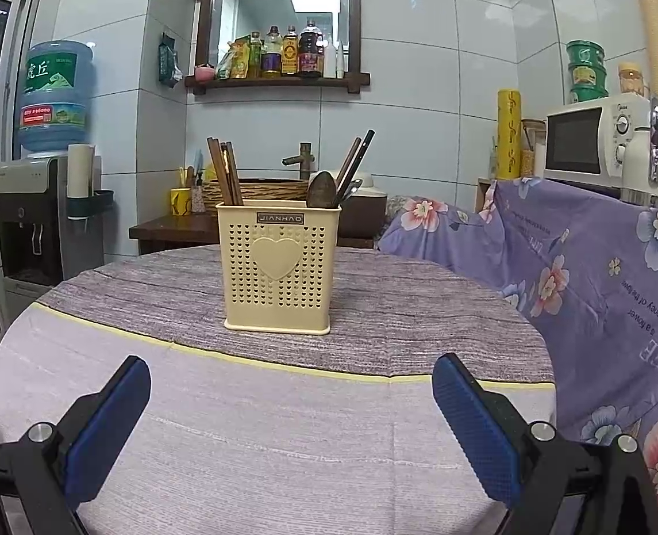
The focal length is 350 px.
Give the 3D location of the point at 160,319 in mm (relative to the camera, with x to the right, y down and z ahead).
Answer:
(-224, 71, 431)

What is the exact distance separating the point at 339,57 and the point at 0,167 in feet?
4.402

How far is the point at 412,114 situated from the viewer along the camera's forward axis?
4.428 ft

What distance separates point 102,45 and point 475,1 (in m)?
1.592

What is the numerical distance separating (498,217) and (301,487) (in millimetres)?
1173

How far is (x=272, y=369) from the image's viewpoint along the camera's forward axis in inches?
13.82

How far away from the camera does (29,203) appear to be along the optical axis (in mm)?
793

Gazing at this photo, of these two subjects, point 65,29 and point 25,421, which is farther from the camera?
point 65,29

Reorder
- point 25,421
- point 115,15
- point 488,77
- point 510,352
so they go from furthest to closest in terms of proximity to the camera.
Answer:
1. point 488,77
2. point 115,15
3. point 510,352
4. point 25,421

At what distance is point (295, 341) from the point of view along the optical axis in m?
0.412

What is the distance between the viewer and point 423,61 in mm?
1282

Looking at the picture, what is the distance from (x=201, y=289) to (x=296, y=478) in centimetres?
40.5

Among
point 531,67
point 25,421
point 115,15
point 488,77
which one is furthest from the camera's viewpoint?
point 488,77

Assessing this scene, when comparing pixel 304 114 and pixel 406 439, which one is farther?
pixel 304 114

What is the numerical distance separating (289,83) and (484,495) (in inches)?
56.74

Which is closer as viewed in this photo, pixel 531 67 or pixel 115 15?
pixel 115 15

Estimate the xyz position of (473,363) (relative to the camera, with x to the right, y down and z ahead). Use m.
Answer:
(0.164, 0.107, 0.365)

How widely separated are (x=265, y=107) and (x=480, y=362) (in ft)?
4.368

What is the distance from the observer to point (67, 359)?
0.304 m

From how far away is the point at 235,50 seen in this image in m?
1.213

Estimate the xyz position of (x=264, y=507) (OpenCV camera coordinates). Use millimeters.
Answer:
(-37, 154, 185)

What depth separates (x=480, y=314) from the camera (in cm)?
48.9

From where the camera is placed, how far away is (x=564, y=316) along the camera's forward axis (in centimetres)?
67.5
